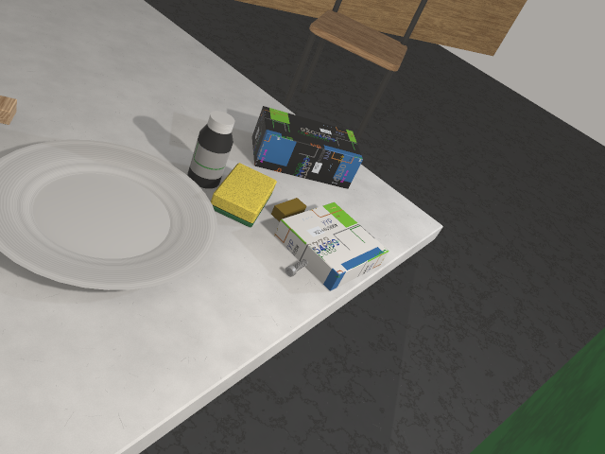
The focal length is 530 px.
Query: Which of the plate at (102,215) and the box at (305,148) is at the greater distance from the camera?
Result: The farther one is the box.
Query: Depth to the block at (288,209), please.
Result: Depth: 67.3 centimeters.
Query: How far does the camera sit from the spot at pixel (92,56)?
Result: 82.0 centimeters or so.
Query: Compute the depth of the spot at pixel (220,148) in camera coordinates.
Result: I'd estimate 63.4 centimeters.
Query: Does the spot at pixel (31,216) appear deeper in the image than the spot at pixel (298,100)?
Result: No.
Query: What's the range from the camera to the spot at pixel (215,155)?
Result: Its depth is about 63.9 centimeters.
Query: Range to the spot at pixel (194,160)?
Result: I'd say 65.3 centimeters.
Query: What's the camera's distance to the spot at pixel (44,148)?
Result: The spot at pixel (44,148) sits about 59.2 centimeters away.
